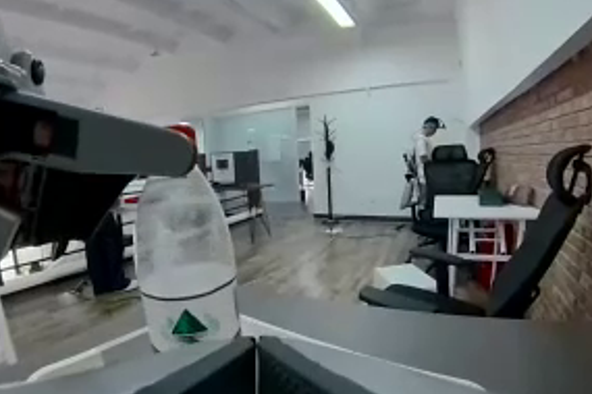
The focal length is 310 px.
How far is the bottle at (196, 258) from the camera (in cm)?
19.8
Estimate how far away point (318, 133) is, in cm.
510.3
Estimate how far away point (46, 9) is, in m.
3.862
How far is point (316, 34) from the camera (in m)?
4.988
